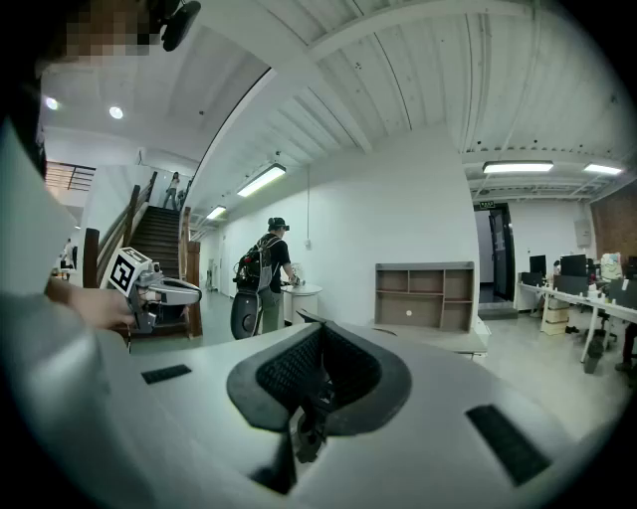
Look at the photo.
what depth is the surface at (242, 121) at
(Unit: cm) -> Around 139.5 centimeters.
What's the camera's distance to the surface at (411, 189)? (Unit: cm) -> Roughly 141.7 centimeters.
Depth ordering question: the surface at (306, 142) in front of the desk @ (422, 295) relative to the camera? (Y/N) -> N
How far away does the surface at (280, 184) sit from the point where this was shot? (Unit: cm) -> The depth is 285.1 centimeters.
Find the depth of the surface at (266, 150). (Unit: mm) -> Approximately 1999 millimeters.
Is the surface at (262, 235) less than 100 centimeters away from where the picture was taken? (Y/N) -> N
